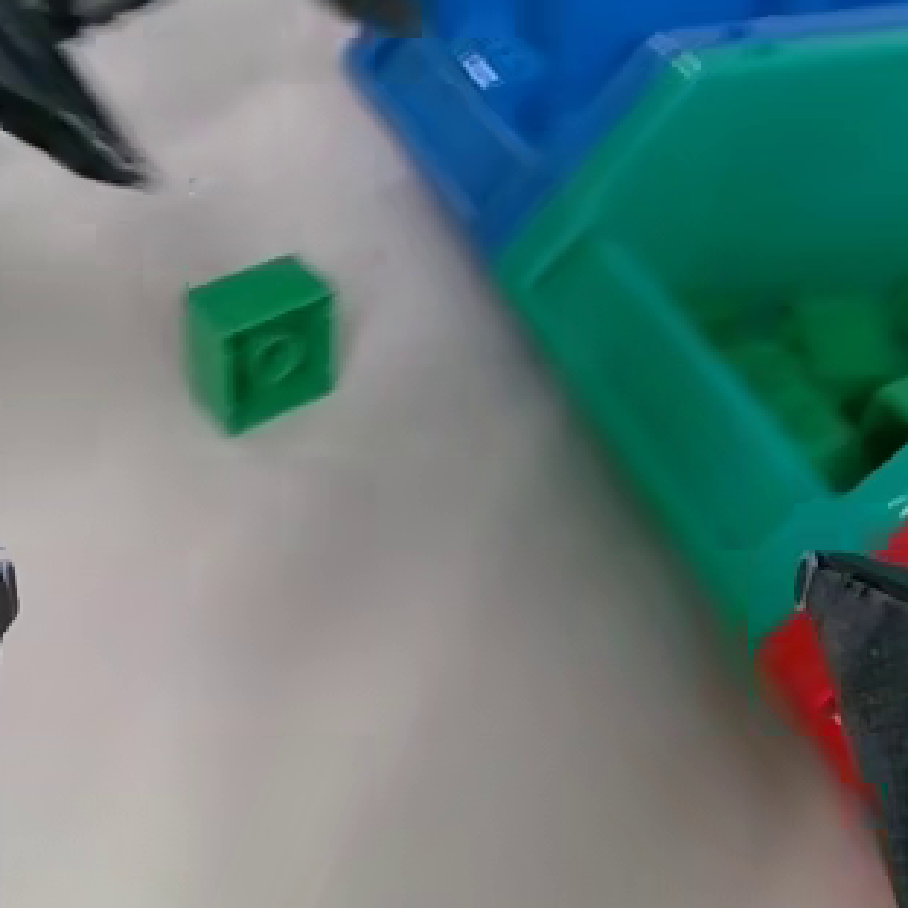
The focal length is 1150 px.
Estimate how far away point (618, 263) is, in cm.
26.4
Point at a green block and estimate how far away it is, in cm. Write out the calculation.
Pixel: (263, 341)
Endpoints: (238, 271), (285, 412)
Size in the image = sqrt((285 - 238)**2 + (412 - 271)**2) = 149 px
Physical size ~ 3.7 cm
Distance from the camera = focal length * physical size / size in the image = 1150 * 3.7 / 149 = 28.6 cm
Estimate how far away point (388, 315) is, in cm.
32.5
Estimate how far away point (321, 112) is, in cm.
40.0
